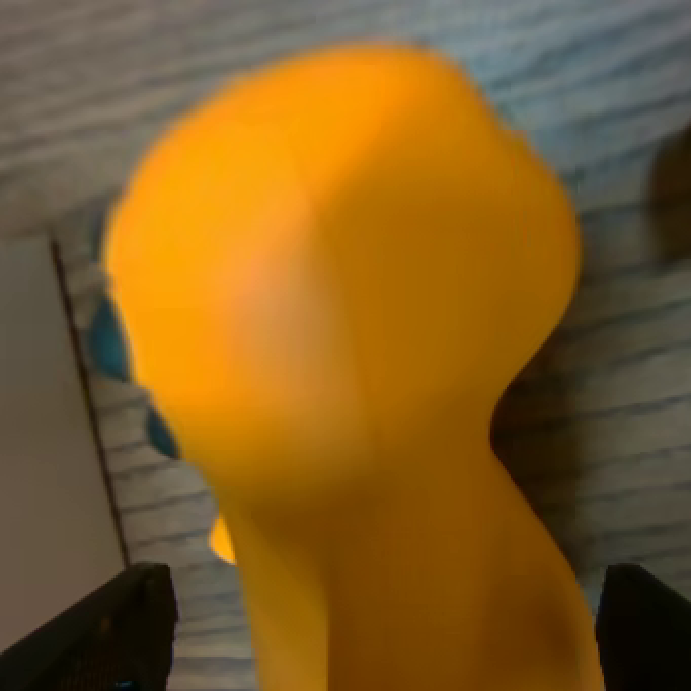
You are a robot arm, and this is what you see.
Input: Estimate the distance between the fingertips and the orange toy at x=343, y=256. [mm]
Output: Looks like 50 mm.
